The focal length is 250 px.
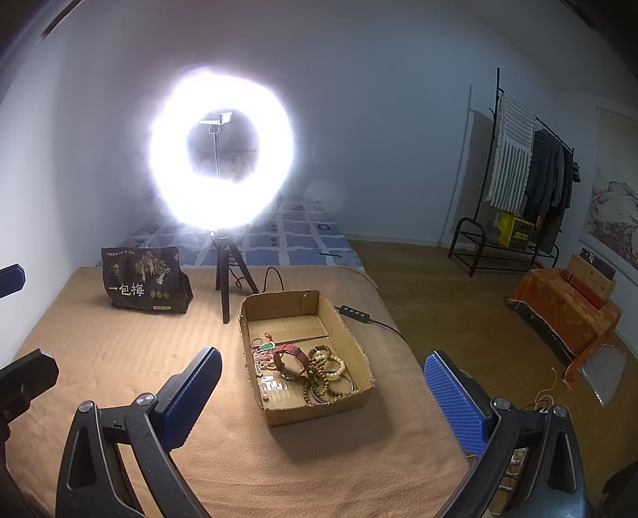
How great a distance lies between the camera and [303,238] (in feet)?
3.218

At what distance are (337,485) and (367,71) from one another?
2.016 metres

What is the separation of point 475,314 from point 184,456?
1.397m

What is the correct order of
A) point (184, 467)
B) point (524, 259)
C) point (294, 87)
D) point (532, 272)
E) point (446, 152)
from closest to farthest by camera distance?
point (184, 467) < point (532, 272) < point (294, 87) < point (446, 152) < point (524, 259)

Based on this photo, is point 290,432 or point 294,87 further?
point 294,87

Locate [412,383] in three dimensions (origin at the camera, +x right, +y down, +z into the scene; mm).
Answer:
(165, 193, 394)

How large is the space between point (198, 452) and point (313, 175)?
65.43 inches

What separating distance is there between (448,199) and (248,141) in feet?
6.286

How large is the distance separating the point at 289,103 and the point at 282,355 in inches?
62.01

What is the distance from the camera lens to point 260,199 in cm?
43.4

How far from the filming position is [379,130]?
1.500 m

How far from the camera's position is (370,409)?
1.130ft

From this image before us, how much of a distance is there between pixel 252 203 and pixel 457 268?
5.568 ft

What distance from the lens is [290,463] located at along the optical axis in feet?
0.840

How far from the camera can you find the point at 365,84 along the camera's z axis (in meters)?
1.307

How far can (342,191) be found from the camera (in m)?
1.698

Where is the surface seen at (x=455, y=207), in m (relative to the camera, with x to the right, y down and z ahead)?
(1.190, -0.609, 1.873)

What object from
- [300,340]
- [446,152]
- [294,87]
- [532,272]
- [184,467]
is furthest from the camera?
[446,152]

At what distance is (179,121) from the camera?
0.390 m

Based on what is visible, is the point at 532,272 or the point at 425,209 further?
the point at 425,209

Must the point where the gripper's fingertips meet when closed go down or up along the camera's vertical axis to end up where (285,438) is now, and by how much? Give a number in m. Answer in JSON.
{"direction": "down", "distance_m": 0.191}

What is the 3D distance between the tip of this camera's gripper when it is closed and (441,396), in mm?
67

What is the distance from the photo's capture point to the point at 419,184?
1.756m

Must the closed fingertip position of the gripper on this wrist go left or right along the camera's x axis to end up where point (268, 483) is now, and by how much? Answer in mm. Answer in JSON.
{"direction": "left", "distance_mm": 68}

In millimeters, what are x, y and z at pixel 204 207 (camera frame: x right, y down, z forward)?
(-227, -136, 428)

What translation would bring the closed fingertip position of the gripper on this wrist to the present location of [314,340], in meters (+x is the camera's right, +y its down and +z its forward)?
(-0.013, 0.087, 0.336)

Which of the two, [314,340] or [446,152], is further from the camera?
[446,152]
